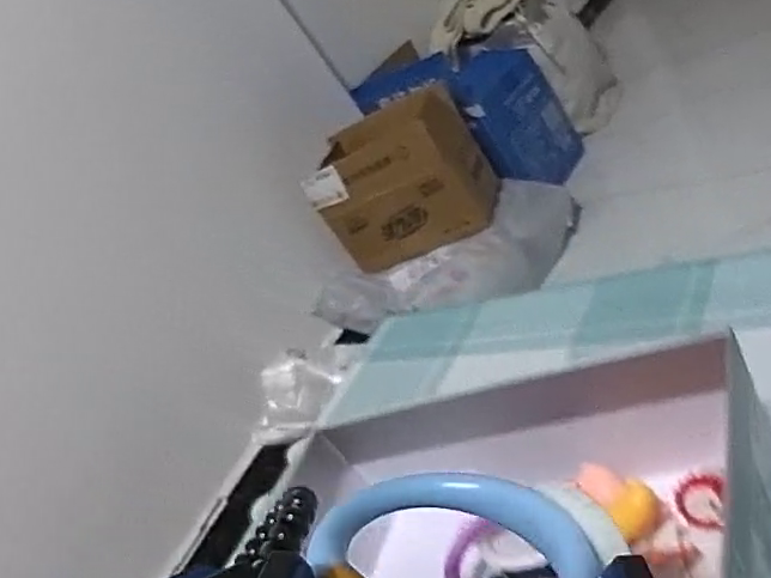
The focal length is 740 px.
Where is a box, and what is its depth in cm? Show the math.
Location: (404, 183)
Endpoints: (331, 227), (474, 143)
Span in the image = √((474 - 331)² + (227 - 143)²) = 166 px
Physical span ≈ 28.5 cm
Depth = focal length × physical span / span in the image = 740 × 28.5 / 166 = 127.0 cm
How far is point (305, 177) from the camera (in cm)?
129.6
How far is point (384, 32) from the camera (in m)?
1.469
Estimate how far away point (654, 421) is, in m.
0.255
